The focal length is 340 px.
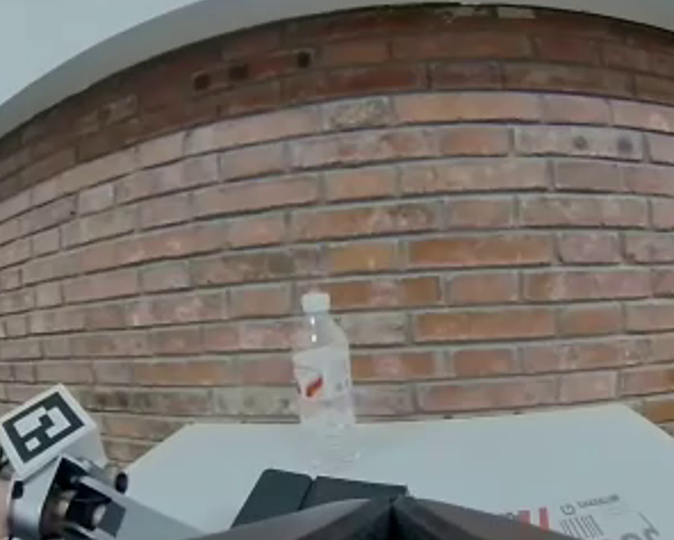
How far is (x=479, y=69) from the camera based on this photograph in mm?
520

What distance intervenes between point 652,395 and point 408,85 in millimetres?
697

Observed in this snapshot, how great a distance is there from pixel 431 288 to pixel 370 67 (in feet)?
1.266

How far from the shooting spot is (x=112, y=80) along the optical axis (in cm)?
67.3

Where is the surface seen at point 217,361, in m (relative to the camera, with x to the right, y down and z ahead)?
(-0.220, 0.159, 0.605)

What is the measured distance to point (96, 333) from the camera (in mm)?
670

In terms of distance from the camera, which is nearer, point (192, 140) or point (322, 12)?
point (322, 12)

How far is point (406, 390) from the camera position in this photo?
0.533 metres

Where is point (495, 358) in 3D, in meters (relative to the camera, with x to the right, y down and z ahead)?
(0.255, 0.140, 0.503)

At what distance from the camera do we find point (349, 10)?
56.3cm

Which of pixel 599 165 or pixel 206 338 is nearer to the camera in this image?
pixel 599 165

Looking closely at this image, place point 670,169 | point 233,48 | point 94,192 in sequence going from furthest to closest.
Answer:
1. point 94,192
2. point 233,48
3. point 670,169

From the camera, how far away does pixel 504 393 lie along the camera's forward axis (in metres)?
0.498

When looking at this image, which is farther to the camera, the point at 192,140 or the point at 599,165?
the point at 192,140

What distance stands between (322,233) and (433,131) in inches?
9.60

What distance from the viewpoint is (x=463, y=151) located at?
1.717ft

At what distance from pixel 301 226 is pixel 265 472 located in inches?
15.78

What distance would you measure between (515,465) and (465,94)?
1.857 feet

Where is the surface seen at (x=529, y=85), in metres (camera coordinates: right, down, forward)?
(0.307, -0.322, 0.502)

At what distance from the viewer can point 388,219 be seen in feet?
1.789

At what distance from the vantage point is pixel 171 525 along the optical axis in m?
0.174

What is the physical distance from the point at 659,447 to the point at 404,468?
35.9 centimetres

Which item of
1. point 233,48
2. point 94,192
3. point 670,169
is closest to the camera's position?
point 670,169
